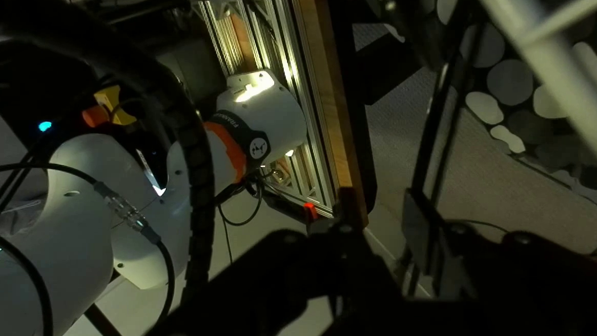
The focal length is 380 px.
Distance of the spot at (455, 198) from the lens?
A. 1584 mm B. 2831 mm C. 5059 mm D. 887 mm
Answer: A.
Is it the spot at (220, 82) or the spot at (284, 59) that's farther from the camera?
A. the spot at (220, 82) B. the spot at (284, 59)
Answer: A.
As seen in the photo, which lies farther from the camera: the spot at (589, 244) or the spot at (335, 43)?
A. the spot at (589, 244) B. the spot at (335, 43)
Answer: A.
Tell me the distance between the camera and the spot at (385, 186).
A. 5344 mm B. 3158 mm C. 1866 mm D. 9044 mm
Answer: C.
